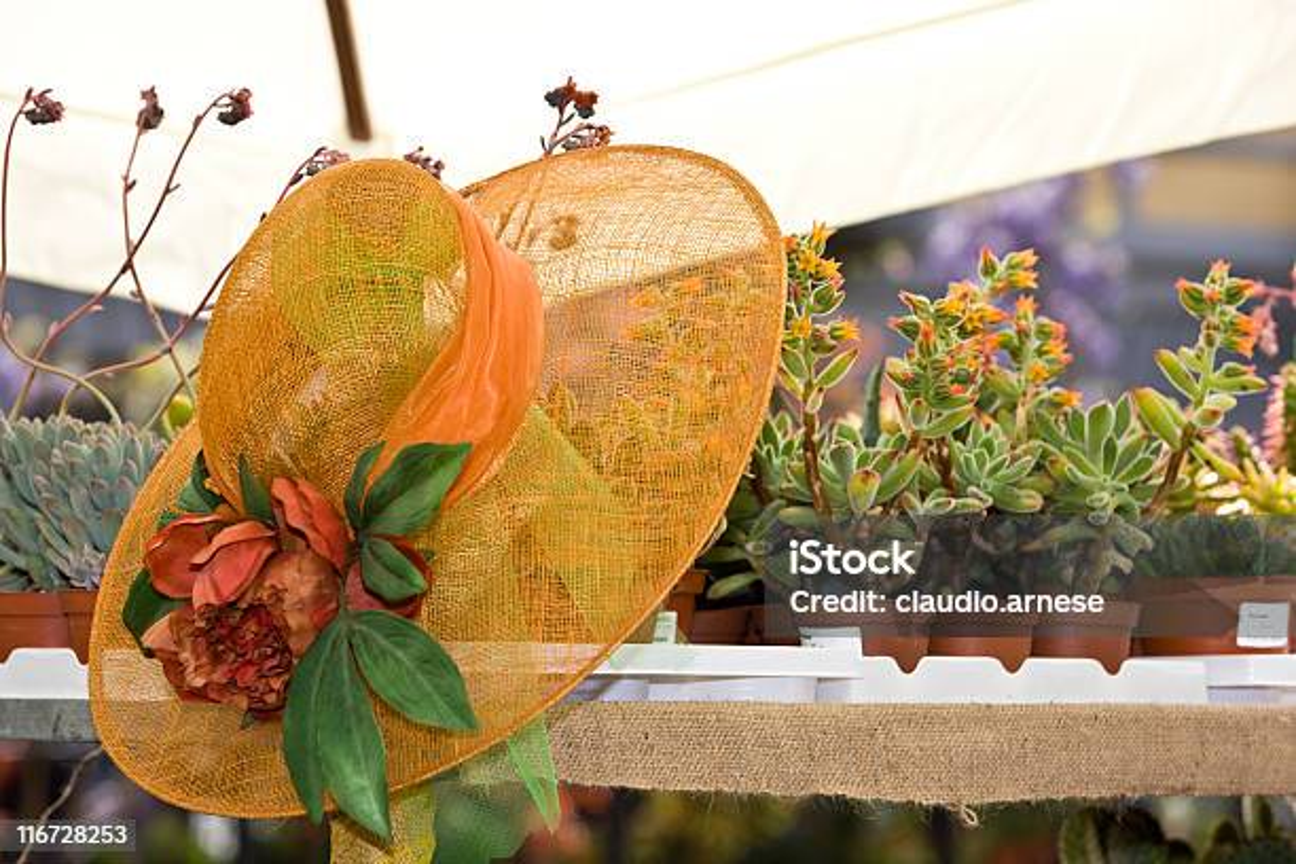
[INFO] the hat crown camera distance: 135cm.
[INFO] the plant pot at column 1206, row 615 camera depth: 166cm.
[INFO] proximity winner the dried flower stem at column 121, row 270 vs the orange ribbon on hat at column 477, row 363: The orange ribbon on hat.
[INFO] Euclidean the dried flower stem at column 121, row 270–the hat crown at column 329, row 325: 44cm.
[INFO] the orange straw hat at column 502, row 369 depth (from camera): 131cm.
